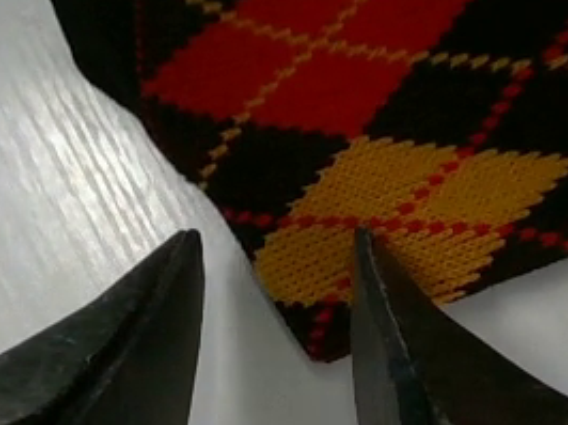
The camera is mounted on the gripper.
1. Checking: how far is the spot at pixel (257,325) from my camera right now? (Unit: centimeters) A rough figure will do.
17 cm
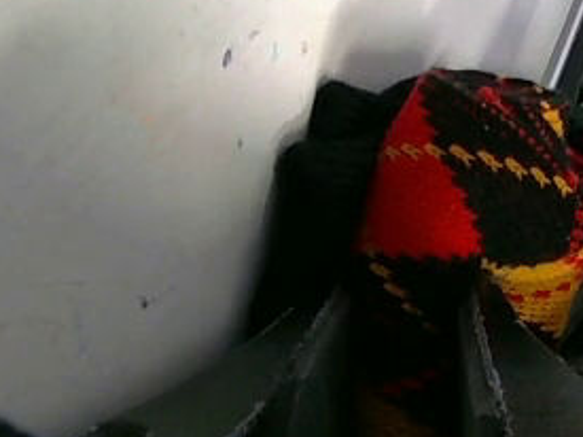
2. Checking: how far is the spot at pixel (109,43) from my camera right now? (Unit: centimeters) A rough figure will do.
8 cm
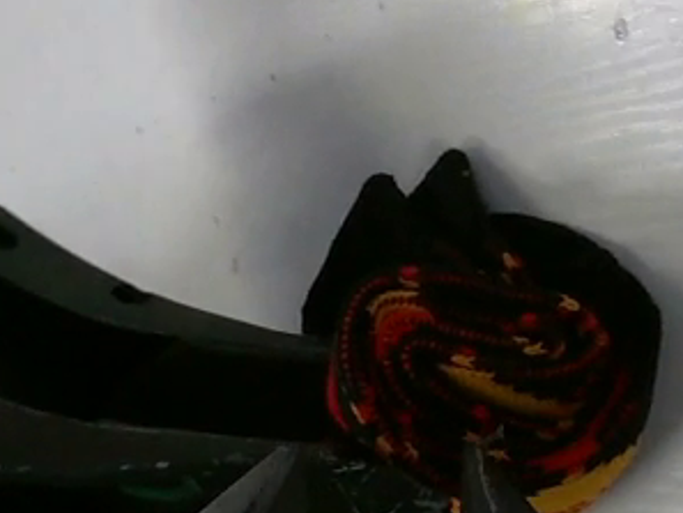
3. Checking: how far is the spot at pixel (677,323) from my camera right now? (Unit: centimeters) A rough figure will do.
17 cm
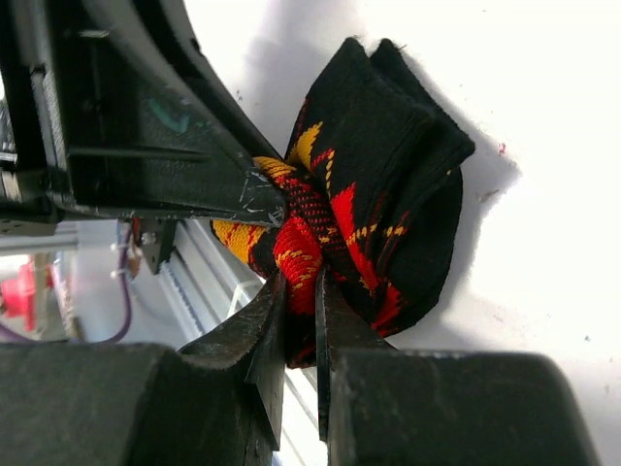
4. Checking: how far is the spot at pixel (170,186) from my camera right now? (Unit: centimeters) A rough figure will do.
14 cm
